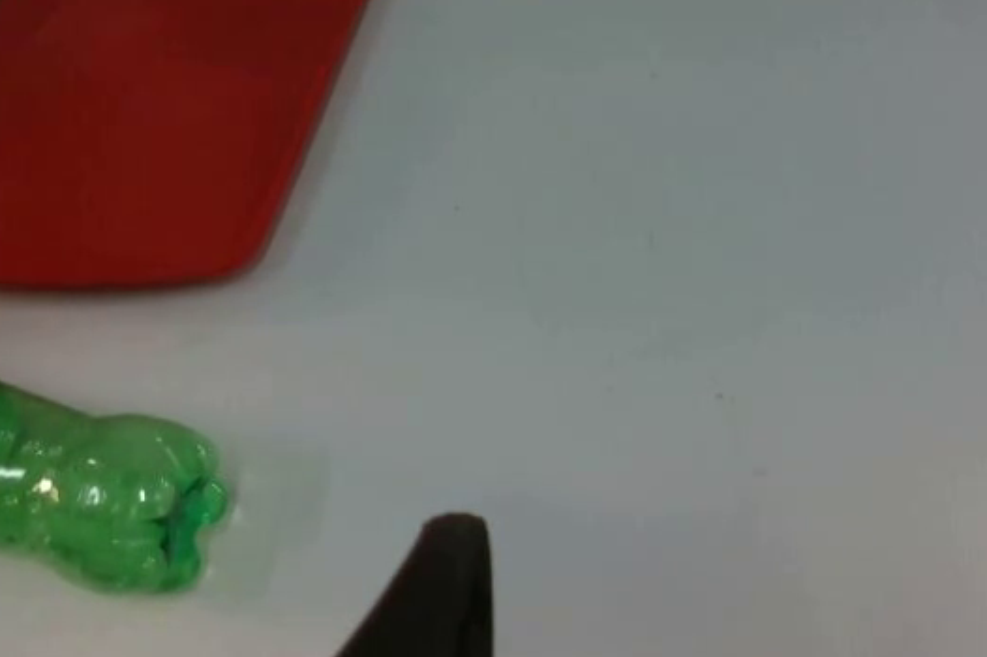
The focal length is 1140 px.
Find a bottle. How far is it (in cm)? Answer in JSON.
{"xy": [111, 498], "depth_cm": 38.9}
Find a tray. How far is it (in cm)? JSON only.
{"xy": [136, 96], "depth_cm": 58.6}
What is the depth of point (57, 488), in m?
0.391
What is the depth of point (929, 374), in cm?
46.1
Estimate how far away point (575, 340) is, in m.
0.478
